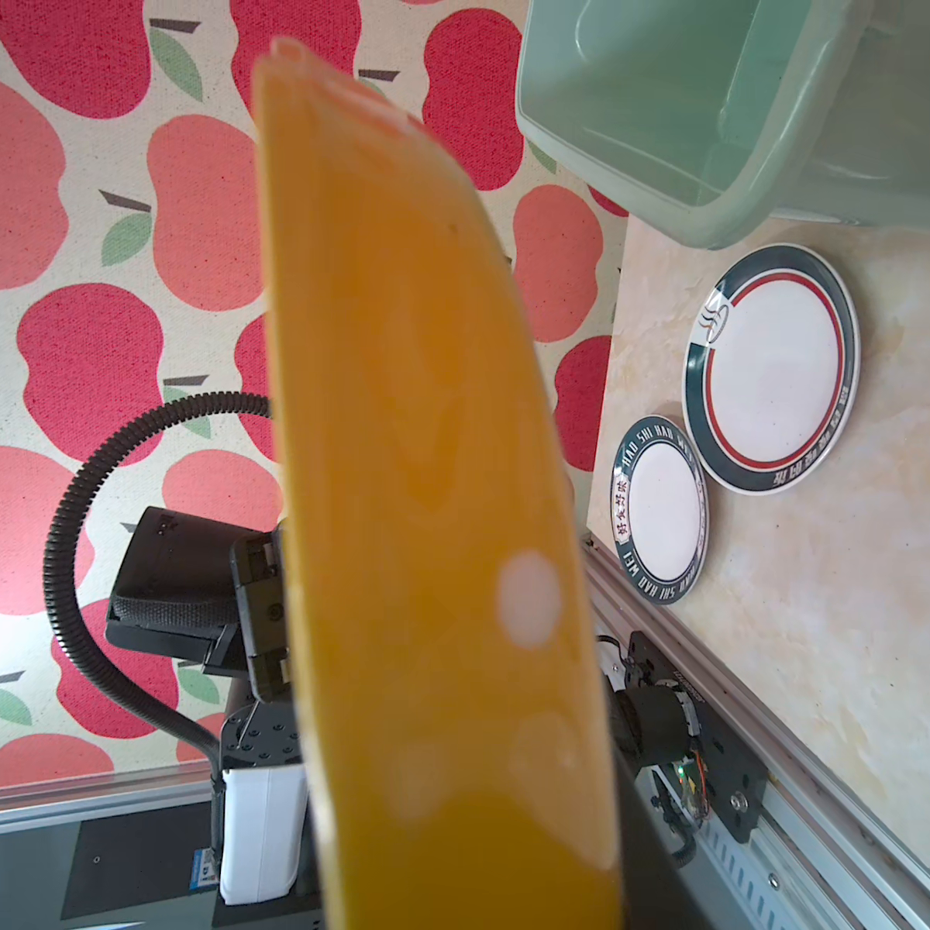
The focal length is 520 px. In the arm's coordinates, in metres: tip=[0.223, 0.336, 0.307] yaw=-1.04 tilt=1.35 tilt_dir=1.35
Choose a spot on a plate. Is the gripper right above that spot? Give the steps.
Plate: at (773, 340)
Where the gripper would land: right of the picture
Error right in the picture ≈ -0.198 m
Error up in the picture ≈ 0.202 m
Picture right, in the arm's axes = (cos(yaw), sin(yaw)) = (cos(-1.04), sin(-1.04)) = (0.506, -0.862)
Picture up, in the arm's axes = (-sin(yaw), cos(yaw)) = (0.862, 0.506)
Move = error right * picture right + error up * picture up = -0.198 * (0.506, -0.862) + 0.202 * (0.862, 0.506) = (0.074, 0.273) m
New position = tip + move = (0.223, 0.336) + (0.074, 0.273) = (0.297, 0.609) m
Length of the move = sqrt(0.074^2 + 0.273^2) = 0.283 m
Lined up (within 0.02 m)? 0.283 >= 0.02, so no
